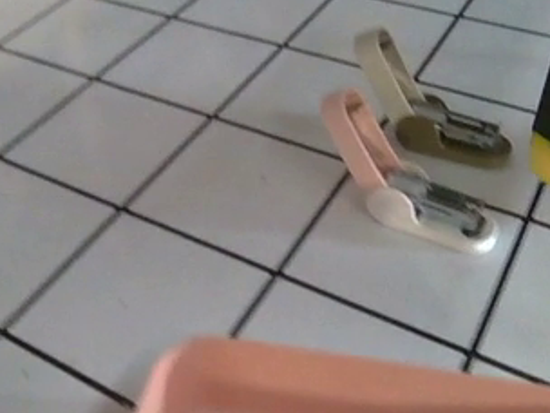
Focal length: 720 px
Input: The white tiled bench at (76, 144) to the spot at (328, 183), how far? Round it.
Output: About 6 in
